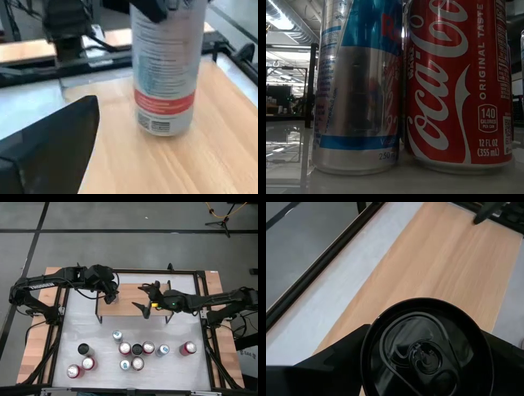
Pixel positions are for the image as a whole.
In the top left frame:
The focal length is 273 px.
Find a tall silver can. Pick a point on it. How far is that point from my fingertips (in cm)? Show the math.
Where the fingertips would meet: at (194, 110), depth ≈ 10.9 cm
Tall silver can: at (169, 40), depth ≈ 20.2 cm
Ahead = object depth - fingertip depth = 20.2 - 10.9 = 9.3 cm
Right of the fingertips ≈ -1.0 cm
Down from the fingertips ≈ -3.6 cm
Straight-line distance = √(ahead² + right² + down²) = √(9.3² + (-1.0)² + (-3.6)²) = 10.0 cm
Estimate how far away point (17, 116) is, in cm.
47.8
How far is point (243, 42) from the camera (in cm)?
245.1
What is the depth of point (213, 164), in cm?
24.1
